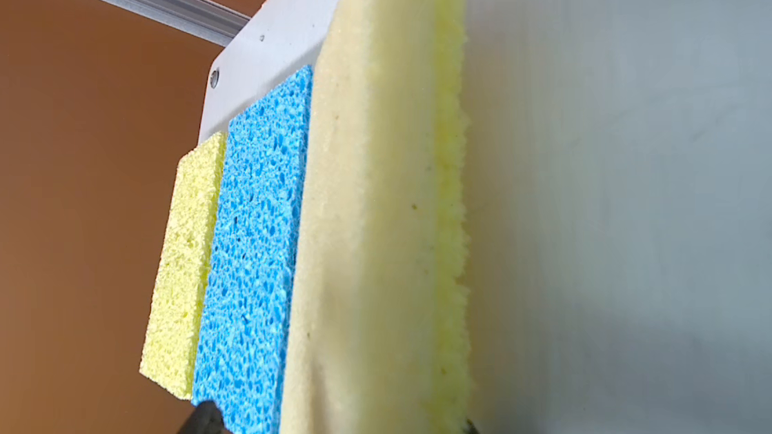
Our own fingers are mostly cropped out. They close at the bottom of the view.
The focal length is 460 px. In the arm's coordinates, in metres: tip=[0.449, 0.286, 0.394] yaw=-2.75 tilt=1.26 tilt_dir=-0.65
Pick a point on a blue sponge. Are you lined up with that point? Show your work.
Blue sponge: at (250, 283)
Going straight down, the gripper lands at: (319, 422)
Error right in the picture ≈ -0.070 m
Error up in the picture ≈ 0.044 m
Picture right, in the arm's axes = (cos(yaw), sin(yaw)) = (cos(-2.75), sin(-2.75)) = (-0.924, -0.382)
Picture up, in the arm's axes = (-sin(yaw), cos(yaw)) = (0.382, -0.924)
Move = error right · picture right + error up · picture up = -0.070 · (-0.924, -0.382) + 0.044 · (0.382, -0.924) = (0.081, -0.014) m
New position = tip + move = (0.449, 0.286) + (0.081, -0.014) = (0.530, 0.272) m
Length of the move = √(0.081² + (-0.014)²) = 0.082 m
Lined up (within 0.02 m)? 0.082 ≥ 0.02, so no
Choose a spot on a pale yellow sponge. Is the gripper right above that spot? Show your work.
Pale yellow sponge: at (185, 254)
Going straight down, the gripper lands at: (319, 422)
Error right in the picture ≈ -0.151 m
Error up in the picture ≈ 0.075 m
Picture right, in the arm's axes = (cos(yaw), sin(yaw)) = (cos(-2.75), sin(-2.75)) = (-0.924, -0.382)
Picture up, in the arm's axes = (-sin(yaw), cos(yaw)) = (0.382, -0.924)
Move = error right · picture right + error up · picture up = -0.151 · (-0.924, -0.382) + 0.075 · (0.382, -0.924) = (0.168, -0.012) m
New position = tip + move = (0.449, 0.286) + (0.168, -0.012) = (0.617, 0.274) m
Length of the move = √(0.168² + (-0.012)²) = 0.168 m
Lined up (within 0.02 m)? 0.168 ≥ 0.02, so no
